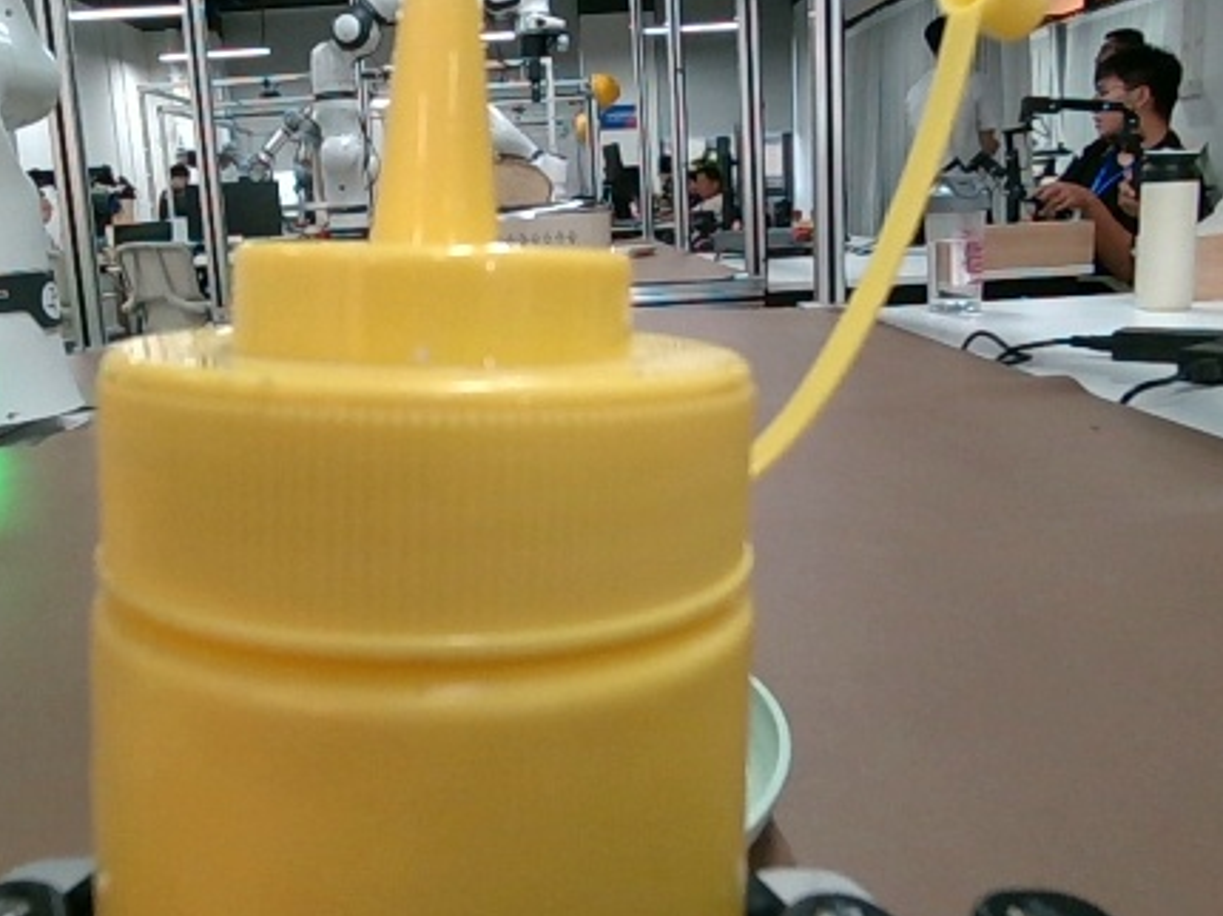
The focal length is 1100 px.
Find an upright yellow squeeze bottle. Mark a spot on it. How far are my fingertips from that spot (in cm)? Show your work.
Where the fingertips would meet: at (455, 798), depth ≈ 16.4 cm
Upright yellow squeeze bottle: at (422, 567), depth ≈ 7.4 cm
Ahead = object depth − fingertip depth = 7.4 − 16.4 = -9.0 cm
Right of the fingertips ≈ 0.4 cm
Down from the fingertips ≈ -4.8 cm
Total distance = √(ahead² + right² + down²) = √((-9.0)² + 0.4² + (-4.8)²) = 10.2 cm
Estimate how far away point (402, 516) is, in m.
0.073
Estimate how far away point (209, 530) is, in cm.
7.7
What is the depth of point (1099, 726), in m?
0.369
